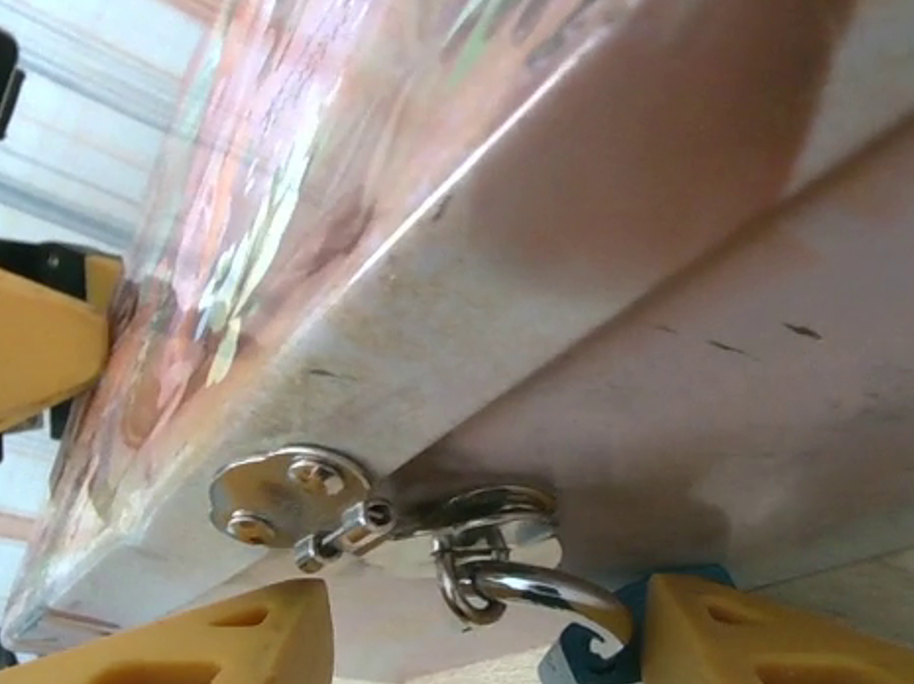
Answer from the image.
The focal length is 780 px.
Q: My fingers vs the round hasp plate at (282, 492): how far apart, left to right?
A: left by 2.0 cm
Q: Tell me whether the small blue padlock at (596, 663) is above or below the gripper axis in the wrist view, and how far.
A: down by 1.1 cm
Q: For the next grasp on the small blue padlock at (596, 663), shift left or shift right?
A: right
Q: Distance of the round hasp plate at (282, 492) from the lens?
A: 7.3 cm
